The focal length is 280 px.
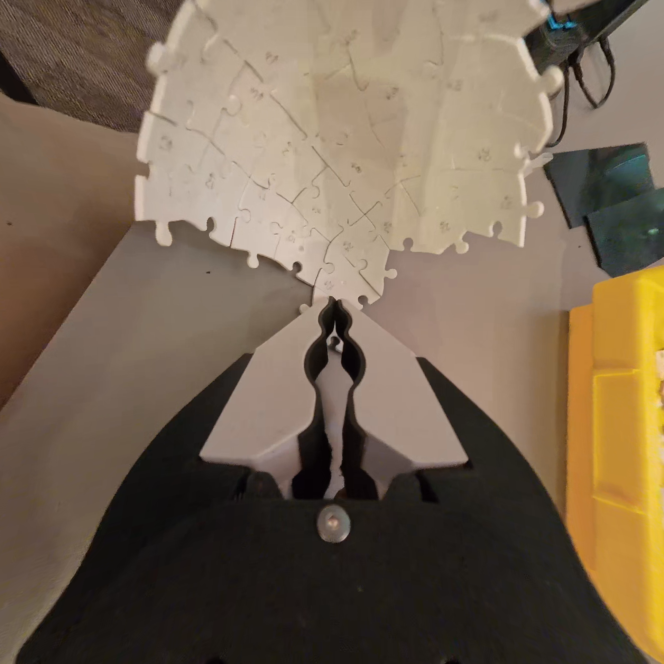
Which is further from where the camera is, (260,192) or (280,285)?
(280,285)

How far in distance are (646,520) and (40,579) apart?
0.905 ft

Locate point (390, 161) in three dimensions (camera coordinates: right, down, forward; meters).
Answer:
(0.025, -0.071, 0.116)

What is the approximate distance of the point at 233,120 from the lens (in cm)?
9.6

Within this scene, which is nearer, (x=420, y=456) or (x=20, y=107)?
(x=420, y=456)

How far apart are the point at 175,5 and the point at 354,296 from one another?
1.306 metres

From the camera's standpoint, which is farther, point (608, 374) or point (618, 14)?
point (618, 14)

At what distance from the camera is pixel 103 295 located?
0.119 meters

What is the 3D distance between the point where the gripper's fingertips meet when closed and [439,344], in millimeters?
76

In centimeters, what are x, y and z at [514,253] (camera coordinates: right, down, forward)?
(14.1, -6.1, 21.5)

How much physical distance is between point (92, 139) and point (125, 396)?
0.125m

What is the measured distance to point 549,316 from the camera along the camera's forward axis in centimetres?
21.9

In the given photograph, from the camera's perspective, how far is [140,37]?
0.808m

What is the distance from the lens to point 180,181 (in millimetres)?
92

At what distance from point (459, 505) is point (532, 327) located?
20.4 cm

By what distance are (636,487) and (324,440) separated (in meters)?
0.175

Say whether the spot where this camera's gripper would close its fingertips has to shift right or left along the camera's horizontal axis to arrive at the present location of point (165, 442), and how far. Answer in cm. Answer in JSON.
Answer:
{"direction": "left", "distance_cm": 4.1}

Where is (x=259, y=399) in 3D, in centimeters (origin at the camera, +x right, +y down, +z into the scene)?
(-2.0, 1.9, 7.9)

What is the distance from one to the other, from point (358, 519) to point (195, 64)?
11.5 centimetres

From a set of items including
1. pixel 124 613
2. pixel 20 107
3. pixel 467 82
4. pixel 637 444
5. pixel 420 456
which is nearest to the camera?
pixel 124 613

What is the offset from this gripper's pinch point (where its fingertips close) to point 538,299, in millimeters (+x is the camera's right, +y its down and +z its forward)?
(161, -10, 65)

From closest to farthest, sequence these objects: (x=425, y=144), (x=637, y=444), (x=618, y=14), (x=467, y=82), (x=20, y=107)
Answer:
(x=467, y=82) < (x=425, y=144) < (x=20, y=107) < (x=637, y=444) < (x=618, y=14)

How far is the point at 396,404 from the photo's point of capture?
7.8 centimetres

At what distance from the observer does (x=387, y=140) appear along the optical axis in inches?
4.31

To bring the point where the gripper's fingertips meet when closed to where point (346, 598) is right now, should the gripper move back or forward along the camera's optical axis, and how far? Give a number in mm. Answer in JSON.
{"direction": "back", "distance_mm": 111}

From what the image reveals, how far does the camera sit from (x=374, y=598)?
41mm

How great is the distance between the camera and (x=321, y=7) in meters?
0.080
